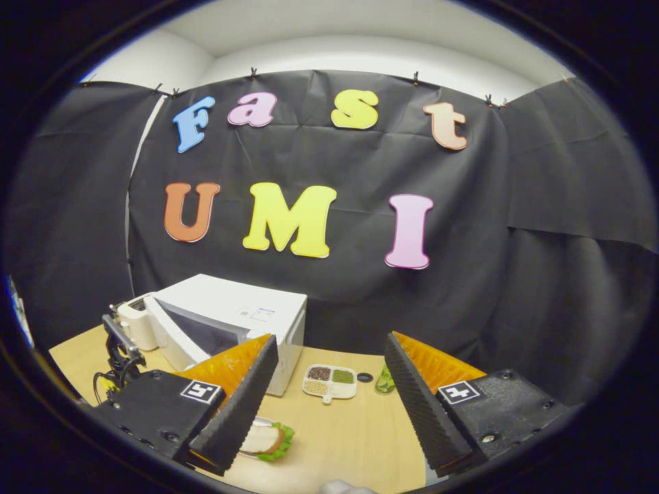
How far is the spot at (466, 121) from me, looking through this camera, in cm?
~68.6 cm
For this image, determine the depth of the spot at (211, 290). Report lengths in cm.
~60.2 cm
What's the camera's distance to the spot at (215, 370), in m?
~0.085 m
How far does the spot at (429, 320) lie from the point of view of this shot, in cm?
~78.3 cm
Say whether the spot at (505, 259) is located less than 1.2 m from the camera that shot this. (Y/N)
Y
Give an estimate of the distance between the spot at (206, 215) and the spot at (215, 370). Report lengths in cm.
~91.5 cm
